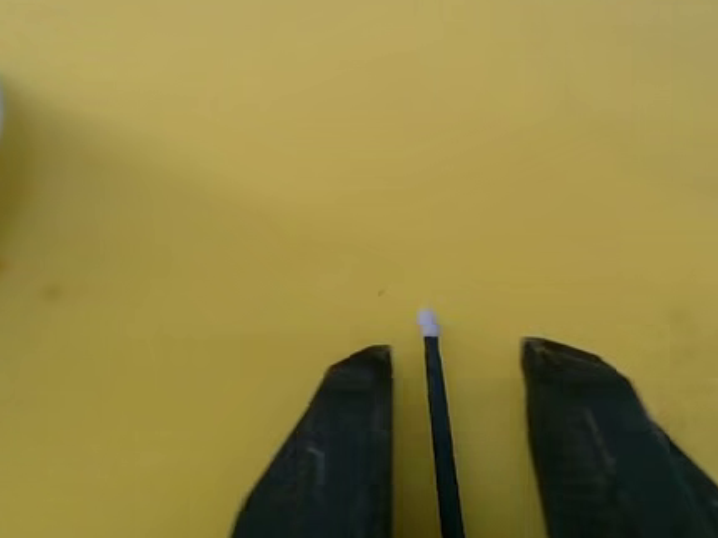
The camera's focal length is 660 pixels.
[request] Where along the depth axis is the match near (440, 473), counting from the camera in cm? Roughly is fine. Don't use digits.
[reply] nine centimetres
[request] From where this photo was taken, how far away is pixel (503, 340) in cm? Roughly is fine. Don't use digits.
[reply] eleven centimetres
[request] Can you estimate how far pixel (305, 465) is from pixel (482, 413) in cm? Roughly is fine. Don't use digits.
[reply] three centimetres
